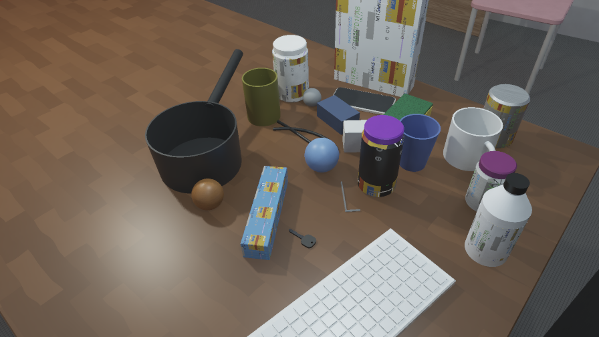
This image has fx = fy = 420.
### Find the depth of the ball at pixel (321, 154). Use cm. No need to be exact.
78 cm

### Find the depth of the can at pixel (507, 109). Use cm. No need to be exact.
79 cm

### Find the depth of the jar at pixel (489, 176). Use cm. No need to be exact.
68 cm

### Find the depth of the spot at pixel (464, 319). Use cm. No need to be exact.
60 cm

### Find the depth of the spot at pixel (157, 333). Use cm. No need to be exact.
60 cm

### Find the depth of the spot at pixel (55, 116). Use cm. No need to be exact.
99 cm

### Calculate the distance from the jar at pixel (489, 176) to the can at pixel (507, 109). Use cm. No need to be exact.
19 cm

